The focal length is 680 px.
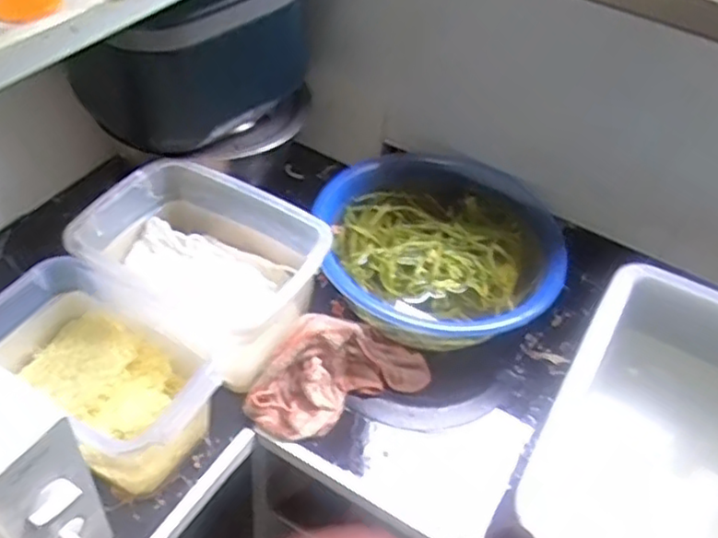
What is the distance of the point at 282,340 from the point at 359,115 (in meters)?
0.388

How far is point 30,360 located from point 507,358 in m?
0.533

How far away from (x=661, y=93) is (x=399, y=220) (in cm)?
34.0

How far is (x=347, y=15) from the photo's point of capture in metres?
0.912

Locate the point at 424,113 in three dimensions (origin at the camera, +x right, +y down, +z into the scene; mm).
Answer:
(92, -218, 958)

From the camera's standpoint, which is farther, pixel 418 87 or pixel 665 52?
pixel 418 87

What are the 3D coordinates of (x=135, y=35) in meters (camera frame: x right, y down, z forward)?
(-0.230, -0.240, 0.700)

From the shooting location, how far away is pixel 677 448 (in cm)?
77.7

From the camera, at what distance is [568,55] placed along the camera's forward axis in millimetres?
801

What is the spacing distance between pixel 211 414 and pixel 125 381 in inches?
3.99

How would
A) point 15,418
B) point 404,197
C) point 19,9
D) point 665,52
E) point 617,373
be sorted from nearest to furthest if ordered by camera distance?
point 19,9, point 15,418, point 665,52, point 617,373, point 404,197

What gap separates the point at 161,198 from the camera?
806 mm

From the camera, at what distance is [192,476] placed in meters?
0.703

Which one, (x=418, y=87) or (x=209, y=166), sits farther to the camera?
(x=418, y=87)

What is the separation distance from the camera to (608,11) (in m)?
0.693

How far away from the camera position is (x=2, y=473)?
0.449 metres

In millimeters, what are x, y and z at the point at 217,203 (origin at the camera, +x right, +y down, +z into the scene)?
(-172, -80, 823)

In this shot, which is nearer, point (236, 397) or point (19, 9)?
point (19, 9)

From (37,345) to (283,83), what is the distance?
16.84 inches

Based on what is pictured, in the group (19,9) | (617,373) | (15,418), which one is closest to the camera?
(19,9)

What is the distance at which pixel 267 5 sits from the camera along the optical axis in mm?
760

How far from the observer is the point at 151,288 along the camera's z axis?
78.8 centimetres

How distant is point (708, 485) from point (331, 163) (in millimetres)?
672
